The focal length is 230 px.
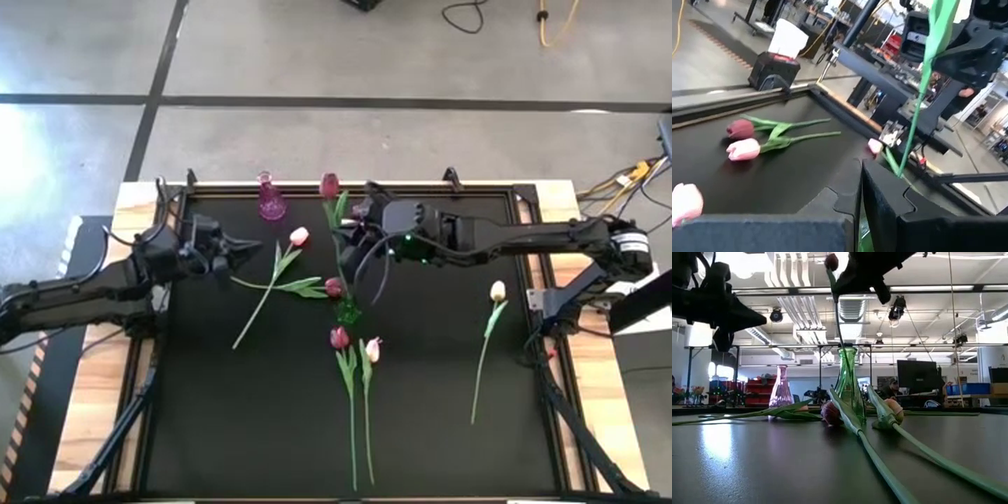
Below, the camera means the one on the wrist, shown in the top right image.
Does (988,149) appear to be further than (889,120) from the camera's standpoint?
Yes

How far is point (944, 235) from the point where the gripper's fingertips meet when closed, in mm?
73

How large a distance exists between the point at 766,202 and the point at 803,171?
0.110 m

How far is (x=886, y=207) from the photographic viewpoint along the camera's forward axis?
0.066 meters

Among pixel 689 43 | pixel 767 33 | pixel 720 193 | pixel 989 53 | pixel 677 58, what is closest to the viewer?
pixel 989 53

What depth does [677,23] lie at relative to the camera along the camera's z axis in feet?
8.939

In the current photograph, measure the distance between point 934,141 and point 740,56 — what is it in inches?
106.83

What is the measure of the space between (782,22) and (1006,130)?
498.1 centimetres

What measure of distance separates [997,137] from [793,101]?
565.4 cm

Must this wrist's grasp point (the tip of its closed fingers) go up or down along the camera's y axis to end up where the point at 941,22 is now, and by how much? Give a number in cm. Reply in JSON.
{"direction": "up", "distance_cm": 11.3}

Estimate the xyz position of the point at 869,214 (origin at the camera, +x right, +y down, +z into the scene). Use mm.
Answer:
(11, 35, 89)

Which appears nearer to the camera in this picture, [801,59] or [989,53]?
[989,53]

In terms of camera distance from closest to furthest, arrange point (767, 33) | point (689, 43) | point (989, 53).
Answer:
point (989, 53)
point (689, 43)
point (767, 33)

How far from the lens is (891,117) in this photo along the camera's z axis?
1.074 meters

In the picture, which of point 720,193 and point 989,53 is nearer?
point 989,53

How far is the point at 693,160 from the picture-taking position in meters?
0.313

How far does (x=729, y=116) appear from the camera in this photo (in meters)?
0.435

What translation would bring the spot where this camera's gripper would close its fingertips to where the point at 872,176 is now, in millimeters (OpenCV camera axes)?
(1, -1, -25)

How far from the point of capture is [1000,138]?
4.948 metres

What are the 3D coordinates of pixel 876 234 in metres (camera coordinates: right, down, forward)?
(0.013, 0.039, 0.080)

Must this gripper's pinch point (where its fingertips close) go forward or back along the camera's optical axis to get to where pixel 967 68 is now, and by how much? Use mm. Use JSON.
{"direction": "forward", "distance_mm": 126}

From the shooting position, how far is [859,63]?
1054 millimetres

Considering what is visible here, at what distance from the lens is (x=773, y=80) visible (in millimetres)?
620

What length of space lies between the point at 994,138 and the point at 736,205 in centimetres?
595.0

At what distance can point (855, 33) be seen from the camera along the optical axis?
1.099m

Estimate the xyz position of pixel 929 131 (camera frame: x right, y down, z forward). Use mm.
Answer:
(260, 15, 653)

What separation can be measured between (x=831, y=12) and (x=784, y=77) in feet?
10.379
